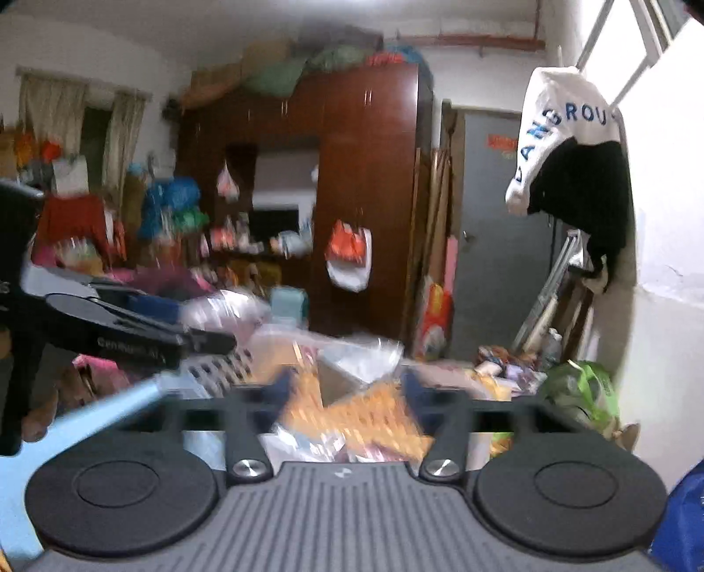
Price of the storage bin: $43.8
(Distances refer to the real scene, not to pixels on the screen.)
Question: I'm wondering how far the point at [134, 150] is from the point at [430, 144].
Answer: About 3.2 metres

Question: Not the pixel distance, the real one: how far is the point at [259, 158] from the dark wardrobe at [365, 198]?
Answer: About 1.6 metres

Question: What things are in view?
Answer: A tall brown wardrobe, a grey door, curtains, a plastic bin, a hanging black and white garment, plastic bags and assorted clutter.

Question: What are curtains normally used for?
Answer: They are used to cover a window and block light or give privacy.

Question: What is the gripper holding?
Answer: Nothing, it looks empty.

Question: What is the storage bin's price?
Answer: $43.8

